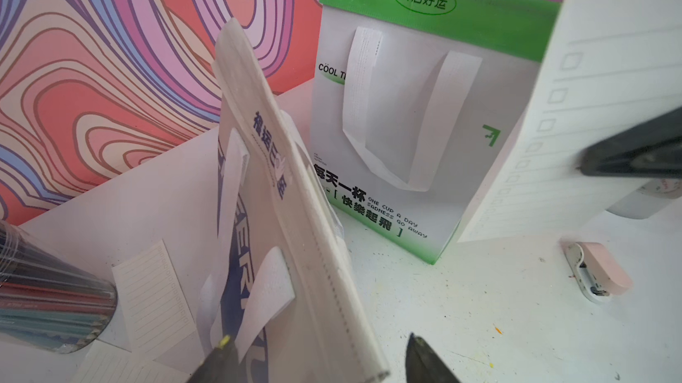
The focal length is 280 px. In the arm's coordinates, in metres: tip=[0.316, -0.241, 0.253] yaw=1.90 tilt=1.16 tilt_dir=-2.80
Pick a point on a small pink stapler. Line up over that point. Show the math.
Small pink stapler: pixel (602, 278)
Going straight down, the gripper lands at: (319, 352)
Gap right in the picture ≈ 0.314 m
Gap up in the picture ≈ 0.107 m
Picture right, in the arm's axes = (cos(yaw), sin(yaw)) = (cos(1.90), sin(1.90)) = (-0.323, 0.946)
Picture up, in the arm's axes = (-sin(yaw), cos(yaw)) = (-0.946, -0.323)
Move = gap right × picture right + gap up × picture up = 0.314 × (-0.323, 0.946) + 0.107 × (-0.946, -0.323) = (-0.203, 0.262) m
Target = tip + move = (0.316, -0.241) + (-0.203, 0.262) = (0.113, 0.021) m
Distance to move = √((-0.203)² + 0.262²) = 0.331 m
Lined up before moving (within 0.02 m)? 0.331 ≥ 0.02, so no
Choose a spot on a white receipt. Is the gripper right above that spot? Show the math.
White receipt: pixel (158, 319)
Going straight down, the gripper lands at: (319, 352)
Gap right in the picture ≈ -0.205 m
Gap up in the picture ≈ 0.086 m
Picture right, in the arm's axes = (cos(yaw), sin(yaw)) = (cos(1.90), sin(1.90)) = (-0.323, 0.946)
Picture up, in the arm's axes = (-sin(yaw), cos(yaw)) = (-0.946, -0.323)
Move = gap right × picture right + gap up × picture up = -0.205 × (-0.323, 0.946) + 0.086 × (-0.946, -0.323) = (-0.015, -0.222) m
Target = tip + move = (0.316, -0.241) + (-0.015, -0.222) = (0.301, -0.463) m
Distance to move = √((-0.015)² + (-0.222)²) = 0.223 m
Lined up (within 0.02 m)? 0.223 ≥ 0.02, so no
